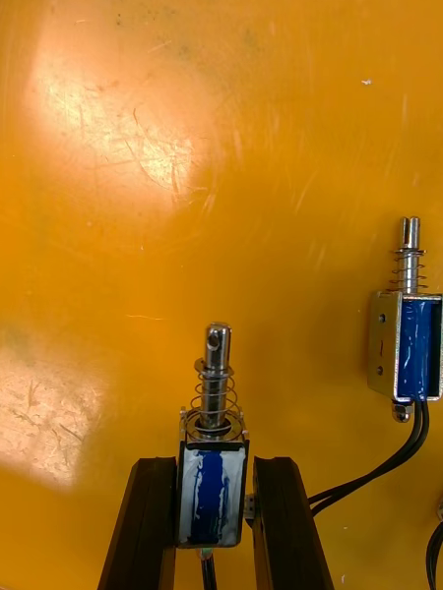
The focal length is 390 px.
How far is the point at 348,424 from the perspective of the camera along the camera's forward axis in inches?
5.17

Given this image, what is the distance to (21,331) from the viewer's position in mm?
123

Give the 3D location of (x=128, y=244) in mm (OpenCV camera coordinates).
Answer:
(-28, -15, 117)

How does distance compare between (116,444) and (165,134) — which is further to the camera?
(116,444)

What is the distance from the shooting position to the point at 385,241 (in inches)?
4.63

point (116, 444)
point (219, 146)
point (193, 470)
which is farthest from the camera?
point (116, 444)

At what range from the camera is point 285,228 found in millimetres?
116

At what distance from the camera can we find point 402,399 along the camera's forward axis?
0.115 metres

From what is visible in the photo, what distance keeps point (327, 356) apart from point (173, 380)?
0.050 m

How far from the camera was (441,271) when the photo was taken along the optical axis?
0.120 meters

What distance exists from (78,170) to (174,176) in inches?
1.12

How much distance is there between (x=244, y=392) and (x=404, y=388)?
0.048m

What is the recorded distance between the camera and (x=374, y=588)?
0.148 m

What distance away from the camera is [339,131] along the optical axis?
0.362 feet

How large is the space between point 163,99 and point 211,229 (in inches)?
1.53

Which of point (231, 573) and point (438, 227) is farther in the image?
point (231, 573)

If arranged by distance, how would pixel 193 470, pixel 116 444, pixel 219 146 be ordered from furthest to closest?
pixel 116 444 > pixel 219 146 > pixel 193 470

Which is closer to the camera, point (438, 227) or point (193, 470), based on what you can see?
point (193, 470)

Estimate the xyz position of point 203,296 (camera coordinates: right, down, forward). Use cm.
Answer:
(-0.6, 0.0, 12.1)

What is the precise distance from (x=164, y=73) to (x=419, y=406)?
0.426 feet

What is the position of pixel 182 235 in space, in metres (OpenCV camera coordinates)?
(-0.012, -0.018, 0.117)

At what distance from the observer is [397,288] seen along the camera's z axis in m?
0.120
